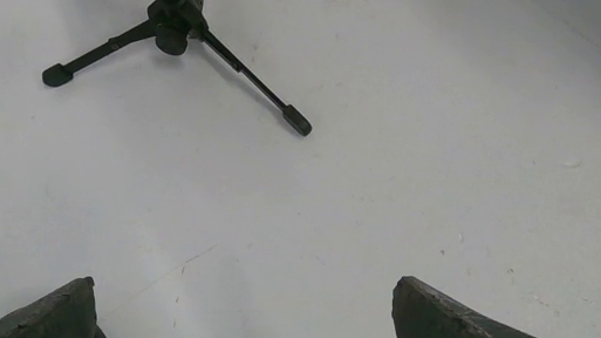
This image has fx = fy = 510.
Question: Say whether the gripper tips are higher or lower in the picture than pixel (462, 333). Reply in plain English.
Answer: The gripper tips are higher in the picture.

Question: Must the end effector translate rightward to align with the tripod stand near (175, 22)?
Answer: No.

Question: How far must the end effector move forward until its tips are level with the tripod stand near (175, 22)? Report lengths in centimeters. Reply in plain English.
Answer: The remaining forward travel before the fingers are even with the tripod stand near (175, 22) is 24.8 centimeters.

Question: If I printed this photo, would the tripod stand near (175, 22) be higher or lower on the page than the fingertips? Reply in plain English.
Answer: In the photo, the tripod stand near (175, 22) appears higher than the fingertips.

